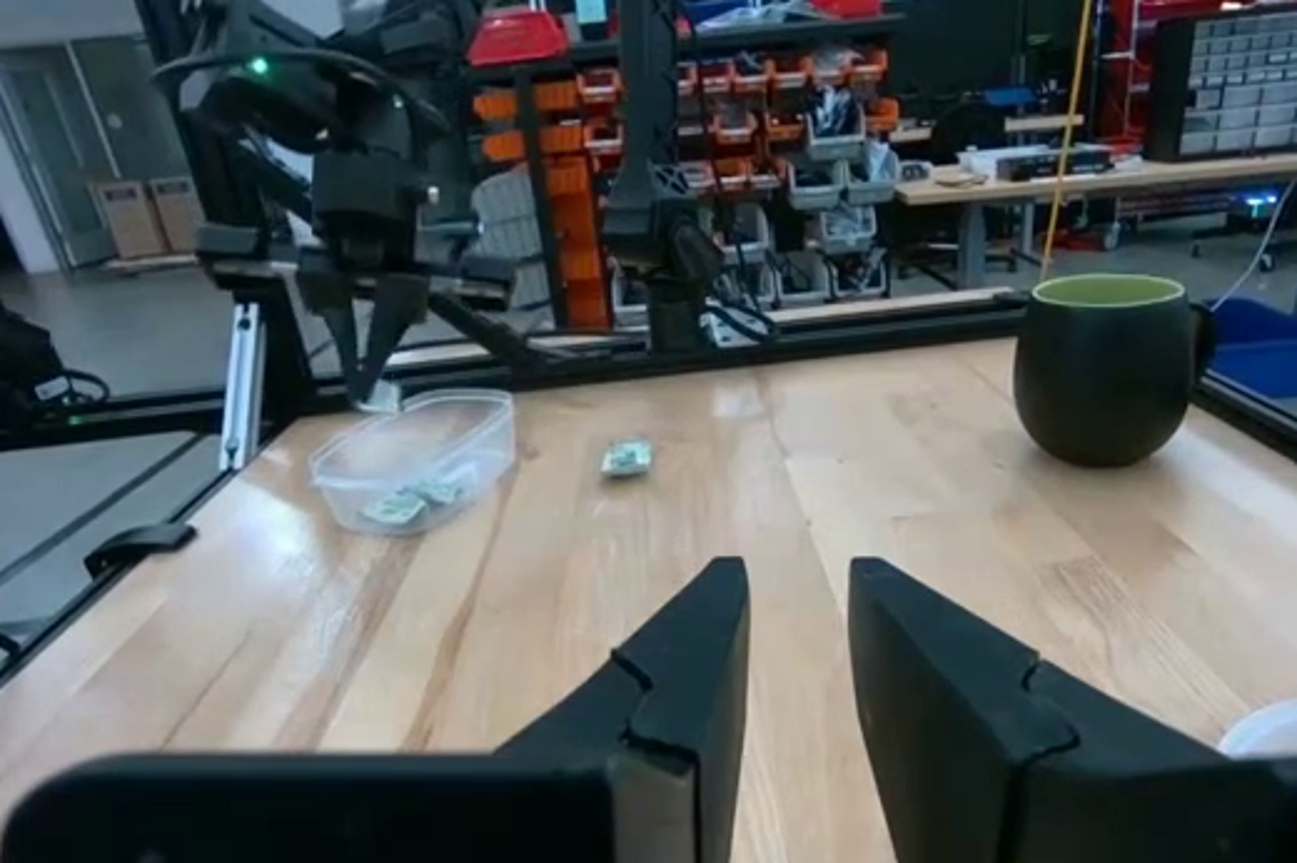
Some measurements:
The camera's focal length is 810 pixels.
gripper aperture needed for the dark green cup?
10.7 centimeters.
